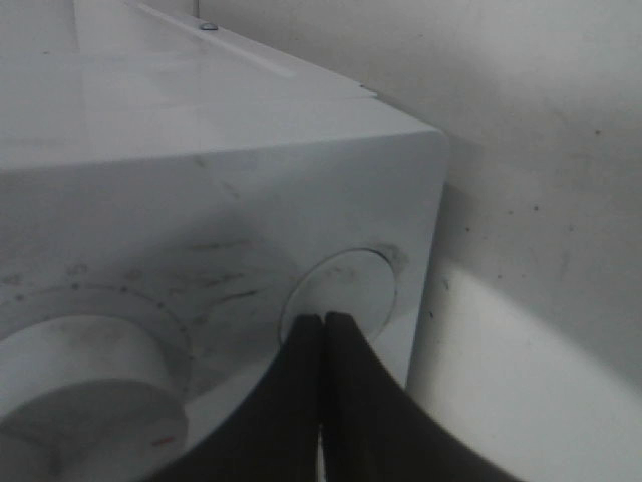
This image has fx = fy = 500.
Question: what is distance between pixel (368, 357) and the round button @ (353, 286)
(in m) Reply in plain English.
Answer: The real-world distance between pixel (368, 357) and the round button @ (353, 286) is approximately 0.033 metres.

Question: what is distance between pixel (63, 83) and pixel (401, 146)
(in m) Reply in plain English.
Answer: The real-world distance between pixel (63, 83) and pixel (401, 146) is approximately 0.082 metres.

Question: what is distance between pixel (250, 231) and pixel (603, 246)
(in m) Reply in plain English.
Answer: The real-world distance between pixel (250, 231) and pixel (603, 246) is approximately 0.079 metres.

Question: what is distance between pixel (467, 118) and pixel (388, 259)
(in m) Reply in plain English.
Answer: The real-world distance between pixel (467, 118) and pixel (388, 259) is approximately 0.047 metres.

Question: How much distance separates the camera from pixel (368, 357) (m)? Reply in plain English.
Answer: In this image, the depth of pixel (368, 357) is roughly 0.095 metres.

